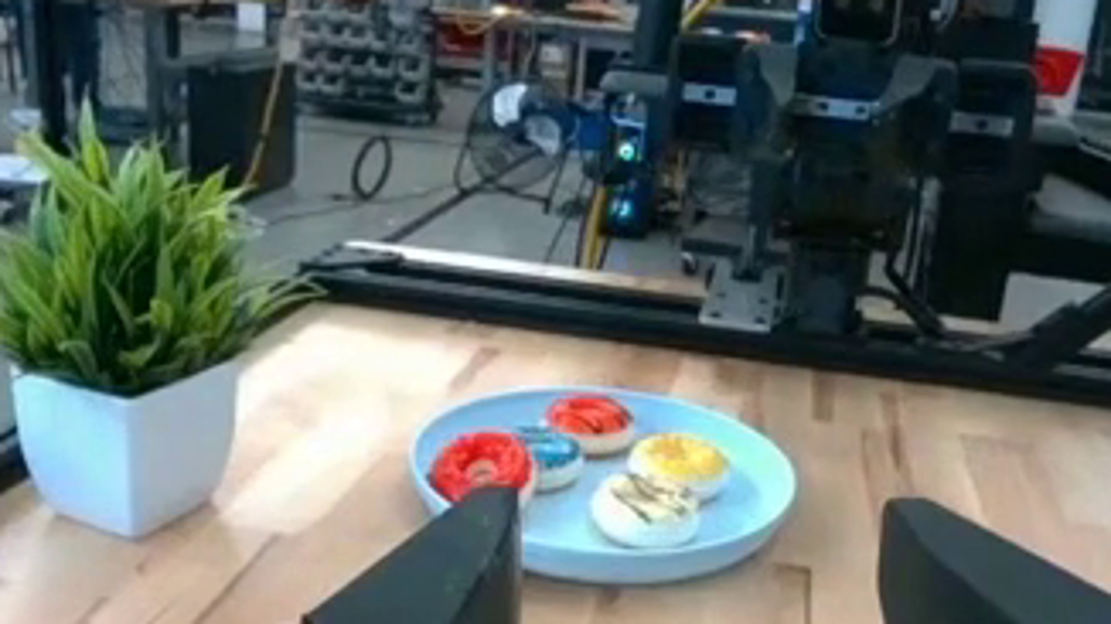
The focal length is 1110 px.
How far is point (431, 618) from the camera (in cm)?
7.6
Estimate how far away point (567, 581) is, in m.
0.516
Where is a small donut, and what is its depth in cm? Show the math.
Position in the image: (642, 506)
Opposite edges: (591, 511), (696, 511)
Apparent size = 696 - 591 = 105 px
True size ≈ 5.3 cm
Depth = focal length * true size / apparent size = 1110 * 5.3 / 105 = 56.0 cm
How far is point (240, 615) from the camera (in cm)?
46.9
